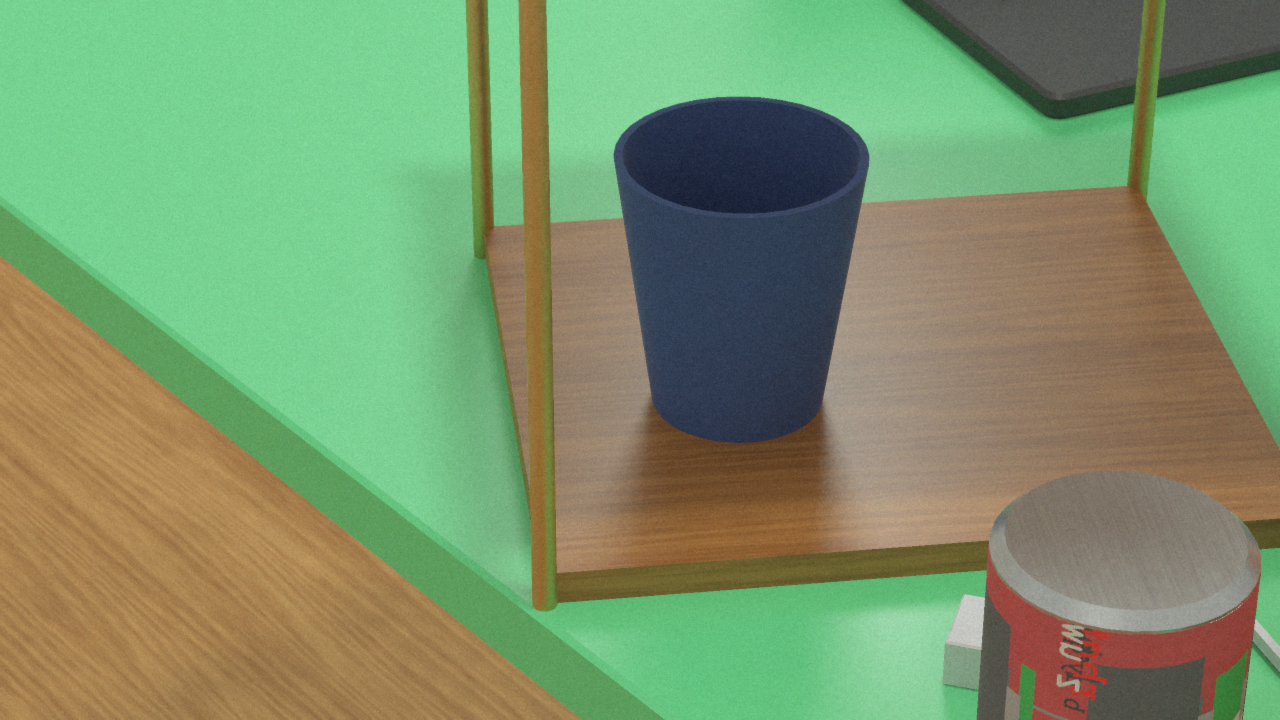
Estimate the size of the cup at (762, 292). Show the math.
Physical size ≈ 11.7 cm
Edge pixels: (732, 97), (785, 434)
Size in the image = sqrt((785 - 732)^2 + (434 - 97)^2) = 341 px
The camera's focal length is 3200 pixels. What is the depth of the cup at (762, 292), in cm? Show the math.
Depth = focal length * physical size / size in the image = 3200 * 11.7 / 341 = 109.8 cm
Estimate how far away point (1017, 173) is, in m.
1.278
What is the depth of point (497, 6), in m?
1.408
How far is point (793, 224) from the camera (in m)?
1.035
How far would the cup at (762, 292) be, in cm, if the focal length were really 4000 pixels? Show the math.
Depth = focal length * physical size / size in the image = 4000 * 11.7 / 341 = 137.2 cm
